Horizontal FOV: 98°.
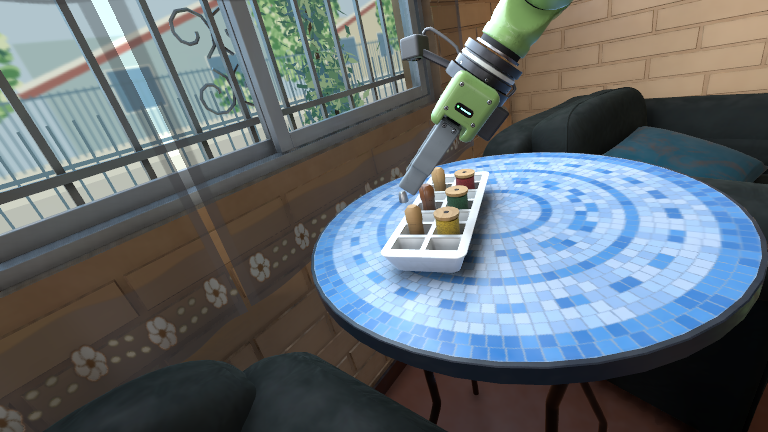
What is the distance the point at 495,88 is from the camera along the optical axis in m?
0.322

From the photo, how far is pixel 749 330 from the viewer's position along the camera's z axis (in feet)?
2.016

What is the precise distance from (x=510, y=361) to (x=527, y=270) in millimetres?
127

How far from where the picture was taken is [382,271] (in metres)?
0.429

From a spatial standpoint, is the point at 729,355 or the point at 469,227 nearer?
the point at 469,227

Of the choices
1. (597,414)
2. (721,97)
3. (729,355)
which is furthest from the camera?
(721,97)

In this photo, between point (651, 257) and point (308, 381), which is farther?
point (308, 381)

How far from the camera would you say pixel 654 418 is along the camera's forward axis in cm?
85.3

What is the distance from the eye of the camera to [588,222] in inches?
16.91

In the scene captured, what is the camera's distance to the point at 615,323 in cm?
28.4

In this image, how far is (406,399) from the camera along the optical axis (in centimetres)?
104.6

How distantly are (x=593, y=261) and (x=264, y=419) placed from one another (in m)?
0.397

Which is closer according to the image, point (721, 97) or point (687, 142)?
point (687, 142)

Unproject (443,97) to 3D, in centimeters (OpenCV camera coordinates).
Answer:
(5.6, -11.1, 31.3)

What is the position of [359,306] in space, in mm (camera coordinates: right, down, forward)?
(-28, 102, 376)

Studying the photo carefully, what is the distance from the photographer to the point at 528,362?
269 mm

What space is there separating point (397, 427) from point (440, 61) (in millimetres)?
378

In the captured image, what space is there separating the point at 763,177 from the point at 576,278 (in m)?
1.031

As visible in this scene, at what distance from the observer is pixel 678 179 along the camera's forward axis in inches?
18.86

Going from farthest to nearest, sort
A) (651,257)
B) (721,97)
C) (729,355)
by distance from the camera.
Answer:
(721,97)
(729,355)
(651,257)

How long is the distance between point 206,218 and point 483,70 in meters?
0.524

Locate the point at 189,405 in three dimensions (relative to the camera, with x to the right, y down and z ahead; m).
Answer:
(-0.202, 0.197, 0.348)

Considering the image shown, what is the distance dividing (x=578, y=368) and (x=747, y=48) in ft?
5.137
